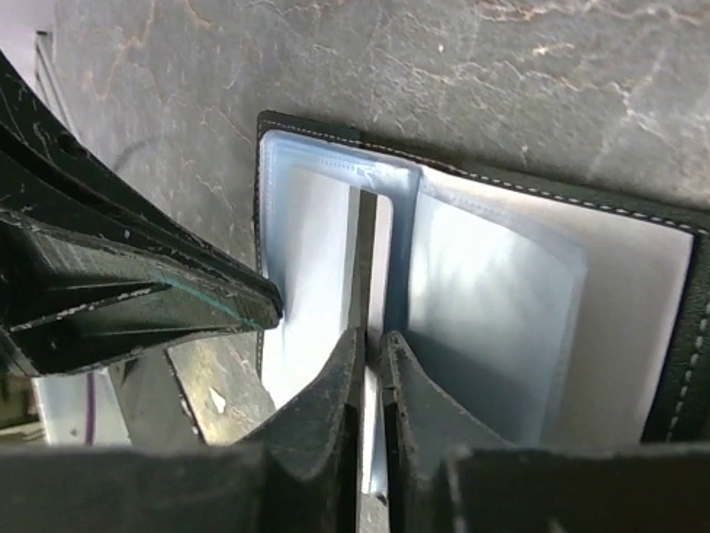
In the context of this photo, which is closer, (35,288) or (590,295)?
(590,295)

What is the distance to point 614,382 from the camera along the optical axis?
97 mm

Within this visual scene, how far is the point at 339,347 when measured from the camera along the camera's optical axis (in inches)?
5.08

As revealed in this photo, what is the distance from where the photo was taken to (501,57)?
0.12 meters

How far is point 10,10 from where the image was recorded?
0.58m

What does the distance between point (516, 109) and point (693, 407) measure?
6.7 centimetres

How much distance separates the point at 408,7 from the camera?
0.14 m

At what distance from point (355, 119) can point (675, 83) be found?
3.62 inches

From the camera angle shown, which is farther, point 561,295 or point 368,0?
point 368,0

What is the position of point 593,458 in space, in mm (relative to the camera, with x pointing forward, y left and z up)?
(33, -14, -11)

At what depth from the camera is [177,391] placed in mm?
326

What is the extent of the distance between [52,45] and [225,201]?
410 mm

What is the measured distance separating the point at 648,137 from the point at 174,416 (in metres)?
0.30

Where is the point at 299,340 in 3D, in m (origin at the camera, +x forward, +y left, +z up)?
(0.187, 0.018, -0.024)

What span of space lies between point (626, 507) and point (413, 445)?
46 mm

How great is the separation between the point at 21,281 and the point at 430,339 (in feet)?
0.43

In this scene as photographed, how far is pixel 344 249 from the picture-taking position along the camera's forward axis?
0.520 feet

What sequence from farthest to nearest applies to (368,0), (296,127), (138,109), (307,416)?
(138,109), (296,127), (368,0), (307,416)

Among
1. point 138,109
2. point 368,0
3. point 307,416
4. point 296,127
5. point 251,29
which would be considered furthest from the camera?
point 138,109

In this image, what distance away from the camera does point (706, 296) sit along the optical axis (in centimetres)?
8.4

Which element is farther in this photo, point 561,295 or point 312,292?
point 312,292

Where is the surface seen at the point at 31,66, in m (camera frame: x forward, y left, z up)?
(0.626, 0.349, 0.216)

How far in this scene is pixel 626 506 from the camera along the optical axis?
31 mm
